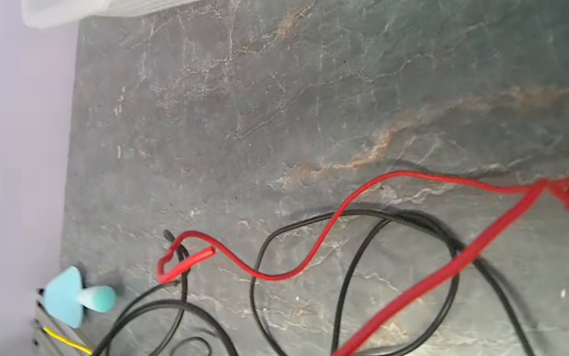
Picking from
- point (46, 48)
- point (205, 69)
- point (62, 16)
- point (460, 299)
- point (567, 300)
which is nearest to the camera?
point (567, 300)

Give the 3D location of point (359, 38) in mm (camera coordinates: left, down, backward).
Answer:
(-46, -81, -243)

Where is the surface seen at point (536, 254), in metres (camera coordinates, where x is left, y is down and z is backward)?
(-0.112, 0.031, -0.180)

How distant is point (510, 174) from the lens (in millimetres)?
187

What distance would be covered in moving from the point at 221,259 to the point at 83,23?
1.375 ft

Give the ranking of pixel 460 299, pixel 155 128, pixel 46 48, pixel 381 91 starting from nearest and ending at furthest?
1. pixel 460 299
2. pixel 381 91
3. pixel 155 128
4. pixel 46 48

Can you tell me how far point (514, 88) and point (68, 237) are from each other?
57.4cm

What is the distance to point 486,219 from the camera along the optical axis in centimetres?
19.4

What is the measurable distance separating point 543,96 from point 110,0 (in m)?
0.24

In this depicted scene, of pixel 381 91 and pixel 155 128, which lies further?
pixel 155 128

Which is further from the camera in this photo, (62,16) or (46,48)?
(46,48)

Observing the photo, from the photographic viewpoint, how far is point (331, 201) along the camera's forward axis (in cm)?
25.4

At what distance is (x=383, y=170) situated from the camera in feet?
0.76

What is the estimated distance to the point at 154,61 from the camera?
41.1 cm

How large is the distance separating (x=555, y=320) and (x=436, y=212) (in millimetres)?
65

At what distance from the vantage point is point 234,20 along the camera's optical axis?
1.060 feet

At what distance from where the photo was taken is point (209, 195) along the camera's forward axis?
340mm

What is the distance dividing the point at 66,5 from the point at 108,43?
0.689 feet

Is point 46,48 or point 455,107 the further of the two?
point 46,48

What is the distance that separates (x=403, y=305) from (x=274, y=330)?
109 millimetres

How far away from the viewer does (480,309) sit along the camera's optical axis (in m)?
0.20

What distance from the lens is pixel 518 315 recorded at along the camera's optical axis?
0.18 m

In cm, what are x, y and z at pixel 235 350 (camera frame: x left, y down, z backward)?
(3.8, 12.6, -31.2)
